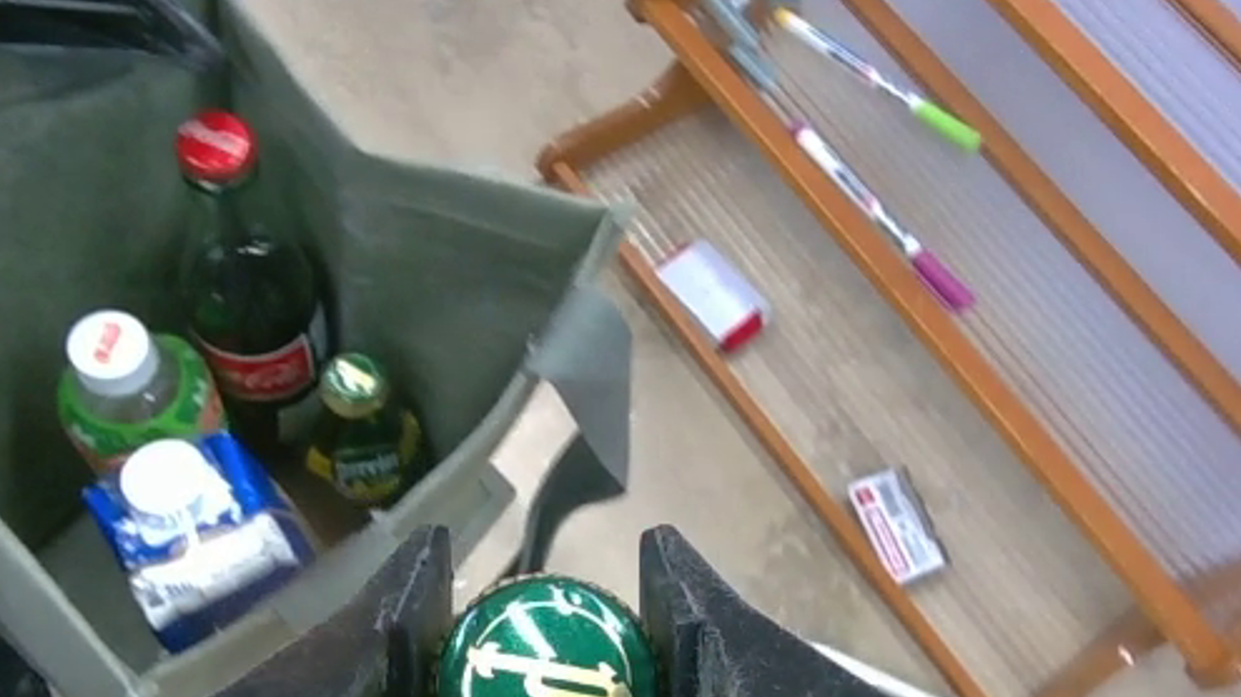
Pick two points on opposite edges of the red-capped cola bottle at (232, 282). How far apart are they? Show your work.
Real span ≈ 5.6 cm
Edge pixels: (184, 294), (311, 265)
Apparent span = √((311 - 184)² + (294 - 265)²) = 130 px
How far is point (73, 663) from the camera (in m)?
0.29
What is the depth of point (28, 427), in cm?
48.4
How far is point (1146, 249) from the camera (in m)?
0.57
